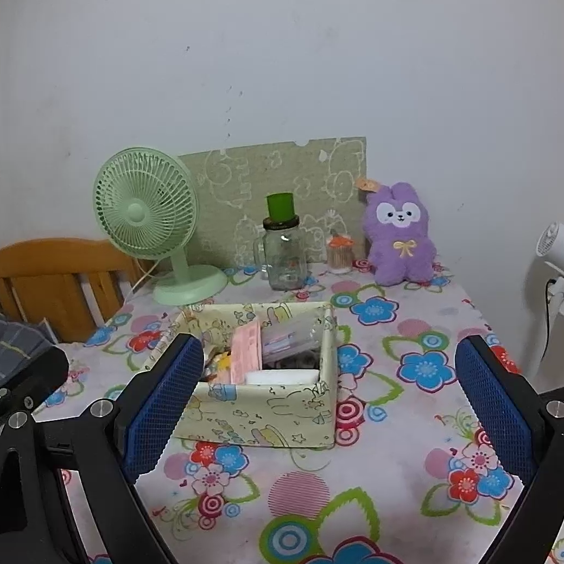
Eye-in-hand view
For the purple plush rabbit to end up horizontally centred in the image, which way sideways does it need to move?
left
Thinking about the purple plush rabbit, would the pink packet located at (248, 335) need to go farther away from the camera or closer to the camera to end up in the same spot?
farther
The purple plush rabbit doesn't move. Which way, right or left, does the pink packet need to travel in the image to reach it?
right
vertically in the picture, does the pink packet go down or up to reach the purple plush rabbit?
up
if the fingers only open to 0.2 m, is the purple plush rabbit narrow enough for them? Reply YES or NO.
YES
